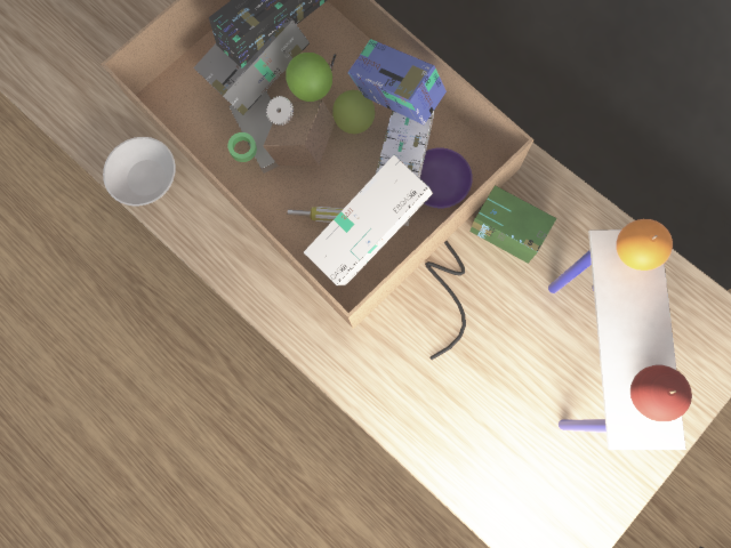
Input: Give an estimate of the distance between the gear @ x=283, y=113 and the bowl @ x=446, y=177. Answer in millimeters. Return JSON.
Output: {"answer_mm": 297}
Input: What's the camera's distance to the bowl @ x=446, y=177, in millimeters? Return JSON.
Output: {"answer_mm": 1126}
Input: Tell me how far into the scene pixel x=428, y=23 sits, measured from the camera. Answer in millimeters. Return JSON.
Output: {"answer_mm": 1548}
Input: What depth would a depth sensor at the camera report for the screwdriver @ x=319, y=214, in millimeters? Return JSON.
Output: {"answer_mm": 1100}
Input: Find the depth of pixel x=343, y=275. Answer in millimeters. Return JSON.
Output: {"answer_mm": 946}
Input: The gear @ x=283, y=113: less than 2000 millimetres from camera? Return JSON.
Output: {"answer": true}
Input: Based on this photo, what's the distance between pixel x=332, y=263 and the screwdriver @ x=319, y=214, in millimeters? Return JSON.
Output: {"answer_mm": 177}
